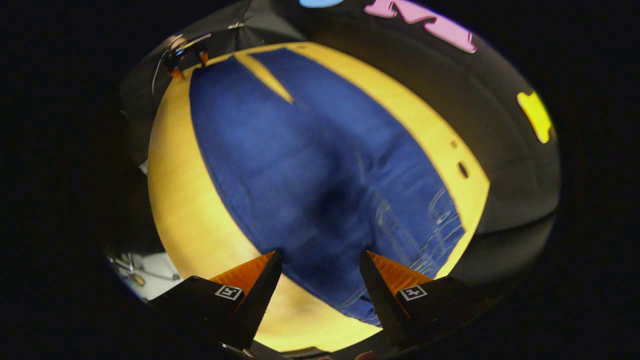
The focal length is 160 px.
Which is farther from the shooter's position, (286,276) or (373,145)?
(373,145)

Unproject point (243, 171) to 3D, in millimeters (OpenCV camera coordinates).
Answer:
(-95, -18, 181)

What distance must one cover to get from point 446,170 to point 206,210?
1.360 feet

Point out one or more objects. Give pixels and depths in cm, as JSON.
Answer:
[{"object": "waist", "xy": [437, 250], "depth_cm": 17.6}]

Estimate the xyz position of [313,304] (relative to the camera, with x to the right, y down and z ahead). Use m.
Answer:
(-0.010, 0.172, 0.145)

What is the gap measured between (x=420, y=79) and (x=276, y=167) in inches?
17.88

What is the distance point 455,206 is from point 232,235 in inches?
13.85

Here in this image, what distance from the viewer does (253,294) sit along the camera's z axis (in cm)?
6.7

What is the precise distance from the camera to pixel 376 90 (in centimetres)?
30.8

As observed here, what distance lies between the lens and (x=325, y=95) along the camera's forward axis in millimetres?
250

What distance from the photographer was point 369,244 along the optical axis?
174 millimetres

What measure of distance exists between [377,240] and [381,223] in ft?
0.083

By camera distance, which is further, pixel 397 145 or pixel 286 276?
pixel 397 145

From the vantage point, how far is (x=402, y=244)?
175 mm

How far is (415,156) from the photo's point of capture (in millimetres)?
238

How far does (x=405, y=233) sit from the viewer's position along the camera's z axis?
18.0cm

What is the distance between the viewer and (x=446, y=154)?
26.7 centimetres
